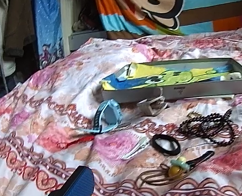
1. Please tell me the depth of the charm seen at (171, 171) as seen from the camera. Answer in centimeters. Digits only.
23.9
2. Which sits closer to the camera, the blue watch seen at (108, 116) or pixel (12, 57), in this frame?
blue watch seen at (108, 116)
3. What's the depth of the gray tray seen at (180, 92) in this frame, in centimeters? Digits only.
43.7
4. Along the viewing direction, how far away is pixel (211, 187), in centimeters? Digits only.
17.9
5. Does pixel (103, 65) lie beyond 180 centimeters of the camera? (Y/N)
N
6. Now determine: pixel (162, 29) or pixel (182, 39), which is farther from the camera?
pixel (162, 29)
